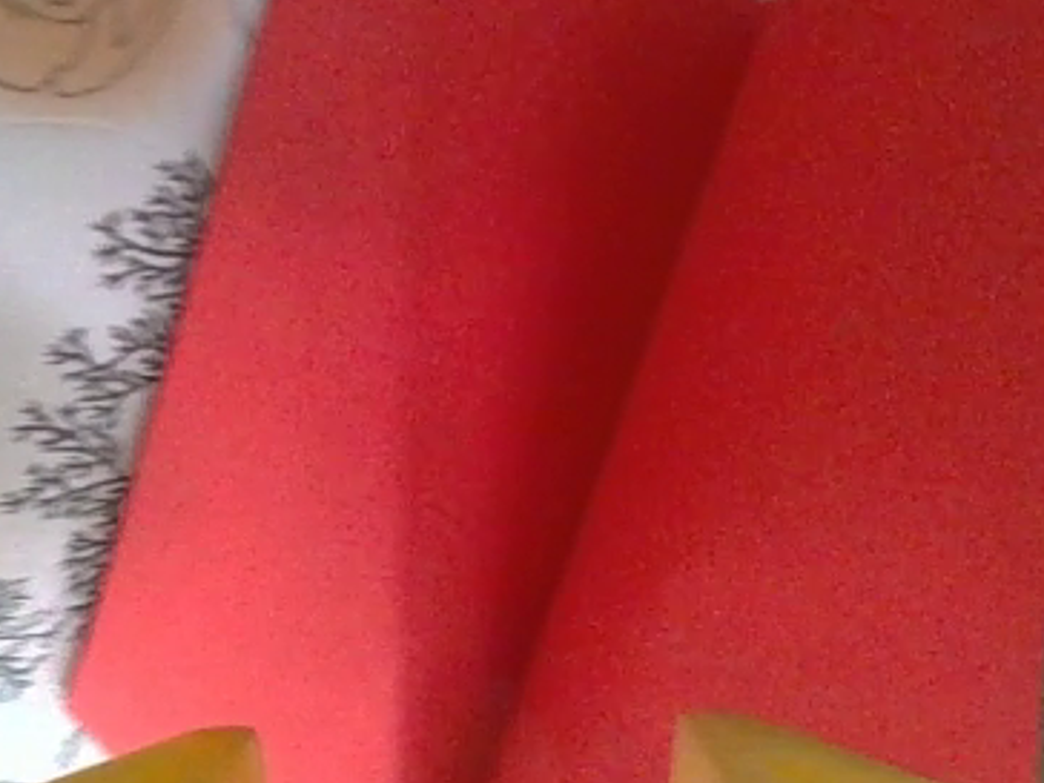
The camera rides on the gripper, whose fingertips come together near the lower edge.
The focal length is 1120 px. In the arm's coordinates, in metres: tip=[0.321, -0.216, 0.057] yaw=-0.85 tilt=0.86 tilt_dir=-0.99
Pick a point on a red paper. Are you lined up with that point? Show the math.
Red paper: at (385, 566)
Spot straight below the gripper: (173, 565)
Error right in the image ~ 0.025 m
Error up in the image ~ -0.014 m
Image right, in the arm's axes = (cos(yaw), sin(yaw)) = (cos(-0.85), sin(-0.85)) = (0.660, -0.751)
Image up, in the arm's axes = (-sin(yaw), cos(yaw)) = (0.751, 0.660)
Move = error right * image right + error up * image up = 0.025 * (0.660, -0.751) + (-0.014) * (0.751, 0.660) = (0.006, -0.028) m
Target = tip + move = (0.321, -0.216) + (0.006, -0.028) = (0.327, -0.244) m
Length of the move = sqrt(0.006**2 + (-0.028)**2) = 0.029 m
Lined up (within 0.02 m)? 0.029 >= 0.02, so no
